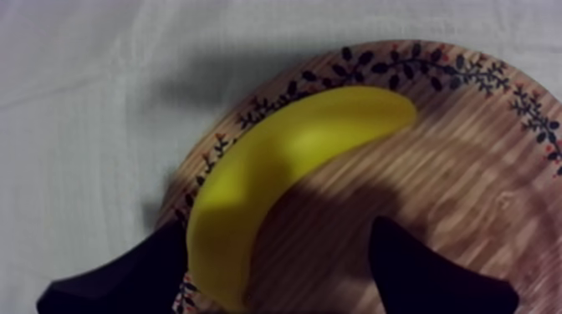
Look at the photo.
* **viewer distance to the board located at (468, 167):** 16 centimetres
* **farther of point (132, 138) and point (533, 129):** point (132, 138)
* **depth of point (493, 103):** 15 centimetres
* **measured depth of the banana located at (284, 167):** 13 centimetres
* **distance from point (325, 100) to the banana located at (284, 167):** 3 centimetres
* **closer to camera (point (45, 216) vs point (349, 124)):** point (349, 124)
